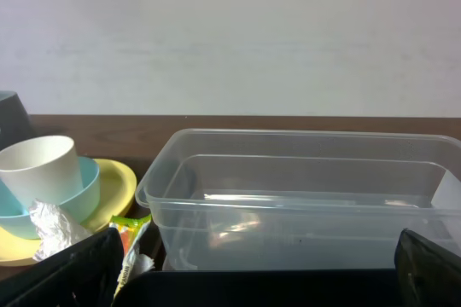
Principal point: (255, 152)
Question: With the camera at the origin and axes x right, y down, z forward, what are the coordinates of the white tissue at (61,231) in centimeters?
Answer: (-17.5, 7.2, 24.8)

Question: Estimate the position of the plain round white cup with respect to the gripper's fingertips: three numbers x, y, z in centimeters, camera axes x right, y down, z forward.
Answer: (-21.9, -1.2, 18.8)

